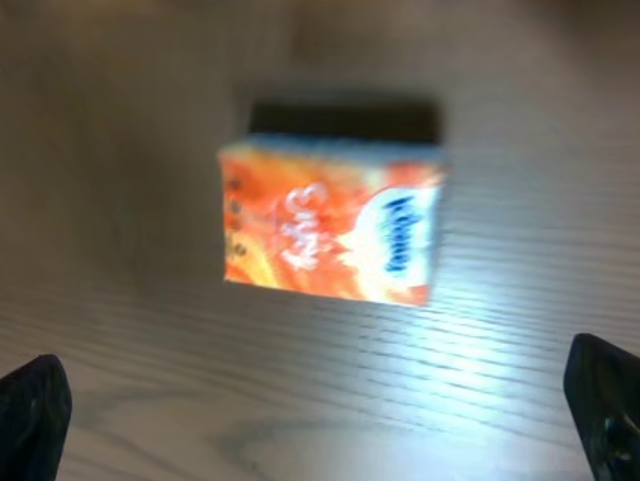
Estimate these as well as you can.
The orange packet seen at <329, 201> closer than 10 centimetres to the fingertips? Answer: yes
